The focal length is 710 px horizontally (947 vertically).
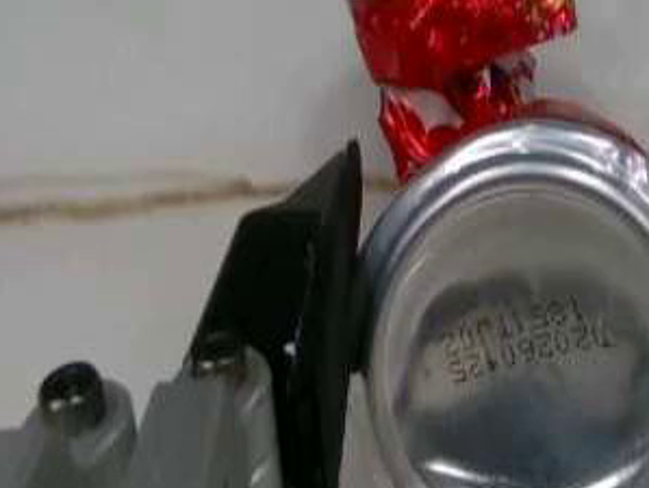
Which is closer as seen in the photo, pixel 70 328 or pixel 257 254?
pixel 257 254

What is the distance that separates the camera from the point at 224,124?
0.235m

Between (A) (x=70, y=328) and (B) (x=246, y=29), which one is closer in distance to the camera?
(A) (x=70, y=328)

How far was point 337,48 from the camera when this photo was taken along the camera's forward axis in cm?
25.1

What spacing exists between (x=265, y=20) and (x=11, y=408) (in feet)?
0.441

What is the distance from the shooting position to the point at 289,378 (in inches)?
3.87

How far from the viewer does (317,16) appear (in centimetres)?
26.3

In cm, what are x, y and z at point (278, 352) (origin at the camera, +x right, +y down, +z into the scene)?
(-0.6, 1.1, 9.9)

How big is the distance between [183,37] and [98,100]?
0.116ft

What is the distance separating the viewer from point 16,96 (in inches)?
10.25

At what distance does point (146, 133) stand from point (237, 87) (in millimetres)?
31

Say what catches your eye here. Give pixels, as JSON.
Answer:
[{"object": "crushed can", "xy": [508, 300]}]

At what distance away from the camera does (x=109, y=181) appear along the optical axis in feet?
0.744

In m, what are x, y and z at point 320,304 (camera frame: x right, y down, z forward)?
(0.000, 0.007, 0.111)

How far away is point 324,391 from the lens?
106 mm

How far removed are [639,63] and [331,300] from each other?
158mm

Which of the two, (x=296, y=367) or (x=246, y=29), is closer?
(x=296, y=367)

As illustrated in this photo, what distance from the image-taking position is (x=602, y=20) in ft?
0.783
